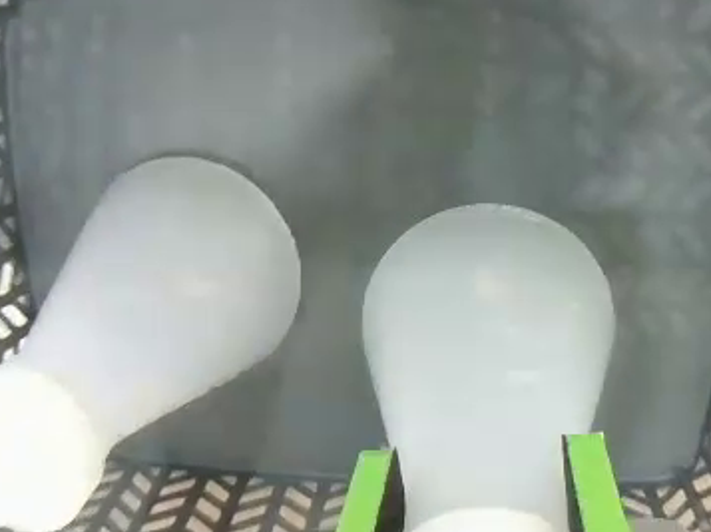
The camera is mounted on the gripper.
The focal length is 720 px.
Q1. From the camera, how far is the conical flask located at (486, 337), in cm? Round it.
A1. 18 centimetres

Q2. What's the depth to the surface at (16, 313), in cm? Round it.
A2. 28 centimetres

Q3. Report the point-to-point distance between the conical flask located at (486, 337) and the surface at (313, 152). I need it in cm. Round it.
A3. 10 centimetres

Q4. State how much farther from the camera the surface at (313, 152) is than the surface at (76, 375). I need it in cm. Round it.
A4. 10 centimetres

Q5. Which is more close to camera, the surface at (482, 431) or the surface at (411, 232)?
A5. The surface at (482, 431)

Q6. What is the depth value of the surface at (423, 497), in cm? Round it.
A6. 13 centimetres

